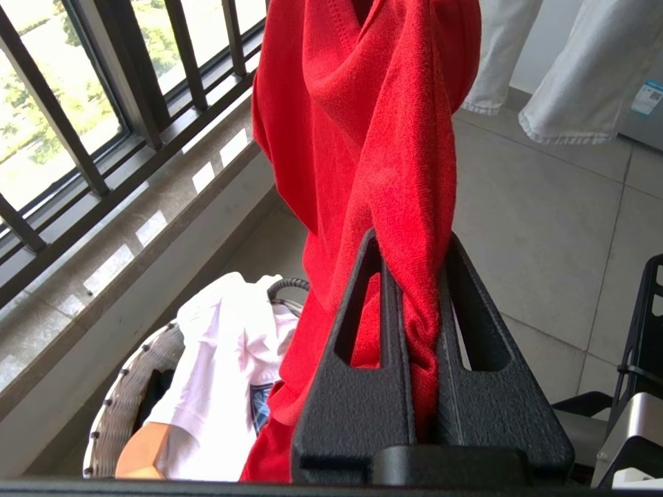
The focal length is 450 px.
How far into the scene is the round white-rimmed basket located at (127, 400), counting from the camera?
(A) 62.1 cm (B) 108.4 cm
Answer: A
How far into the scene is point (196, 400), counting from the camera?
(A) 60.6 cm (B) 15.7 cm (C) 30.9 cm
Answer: A
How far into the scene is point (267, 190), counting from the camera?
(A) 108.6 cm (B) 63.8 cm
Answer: A
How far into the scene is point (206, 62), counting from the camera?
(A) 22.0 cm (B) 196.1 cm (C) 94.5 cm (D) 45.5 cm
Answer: C
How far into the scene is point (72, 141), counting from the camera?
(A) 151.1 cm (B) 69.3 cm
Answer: B
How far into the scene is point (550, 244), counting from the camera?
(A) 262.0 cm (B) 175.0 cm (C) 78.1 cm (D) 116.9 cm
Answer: D
